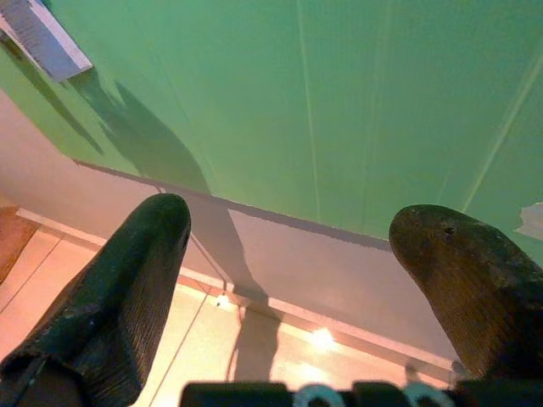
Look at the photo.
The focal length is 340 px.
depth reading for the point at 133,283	0.063 m
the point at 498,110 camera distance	0.187 m
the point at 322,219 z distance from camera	0.350 m
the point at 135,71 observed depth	0.289 m
